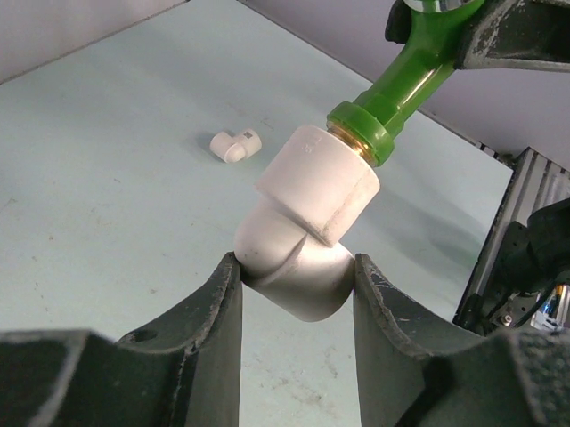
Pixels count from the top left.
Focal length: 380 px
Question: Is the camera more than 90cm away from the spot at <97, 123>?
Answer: Nope.

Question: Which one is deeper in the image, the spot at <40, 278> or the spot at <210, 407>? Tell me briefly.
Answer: the spot at <40, 278>

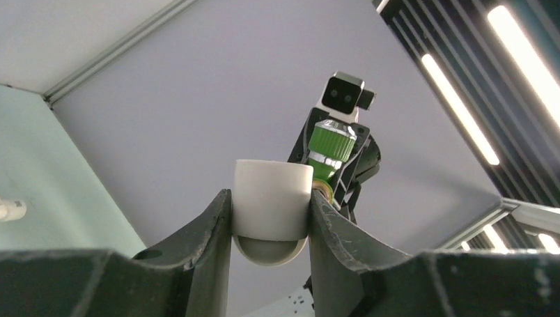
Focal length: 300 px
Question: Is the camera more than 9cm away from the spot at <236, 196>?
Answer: Yep.

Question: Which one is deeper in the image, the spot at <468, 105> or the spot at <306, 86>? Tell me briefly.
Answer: the spot at <468, 105>

